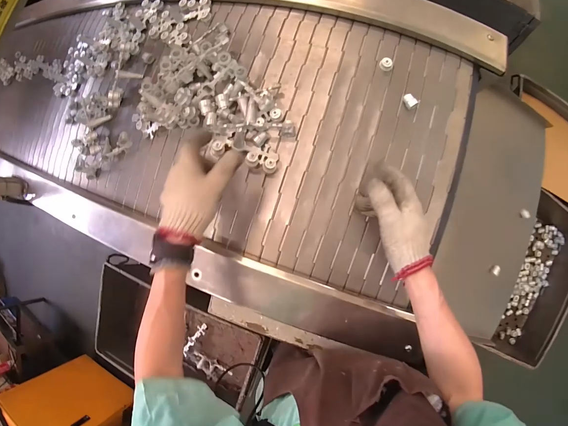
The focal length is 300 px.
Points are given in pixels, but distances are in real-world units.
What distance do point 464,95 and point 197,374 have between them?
3.396ft

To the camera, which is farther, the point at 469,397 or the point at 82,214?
the point at 82,214

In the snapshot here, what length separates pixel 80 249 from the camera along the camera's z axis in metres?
1.873

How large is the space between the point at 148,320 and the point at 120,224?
30.2 cm

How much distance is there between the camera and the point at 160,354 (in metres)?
0.330

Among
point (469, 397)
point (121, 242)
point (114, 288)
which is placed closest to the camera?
point (469, 397)

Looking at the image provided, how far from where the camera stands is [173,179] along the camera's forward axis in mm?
400

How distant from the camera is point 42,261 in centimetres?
197.3

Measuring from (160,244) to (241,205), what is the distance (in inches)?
7.73

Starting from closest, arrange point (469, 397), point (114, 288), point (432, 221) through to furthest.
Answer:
point (469, 397) < point (432, 221) < point (114, 288)

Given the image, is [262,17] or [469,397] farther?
[262,17]

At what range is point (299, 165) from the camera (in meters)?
0.525

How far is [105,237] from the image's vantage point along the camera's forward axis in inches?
22.83

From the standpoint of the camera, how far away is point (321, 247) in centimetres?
51.5

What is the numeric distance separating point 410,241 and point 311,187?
0.650ft

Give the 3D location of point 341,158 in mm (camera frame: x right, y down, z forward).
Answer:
(99, -95, 511)

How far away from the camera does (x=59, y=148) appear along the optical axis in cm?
64.2

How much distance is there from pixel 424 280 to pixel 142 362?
39.7cm

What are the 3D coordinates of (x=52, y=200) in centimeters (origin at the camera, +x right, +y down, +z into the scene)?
(-61.1, -4.1, 62.8)

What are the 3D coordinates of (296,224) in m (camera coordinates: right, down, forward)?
(0.022, 0.019, 0.524)

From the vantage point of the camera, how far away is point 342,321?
0.487m

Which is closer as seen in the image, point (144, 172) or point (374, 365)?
point (374, 365)

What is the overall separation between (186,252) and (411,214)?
0.317 metres
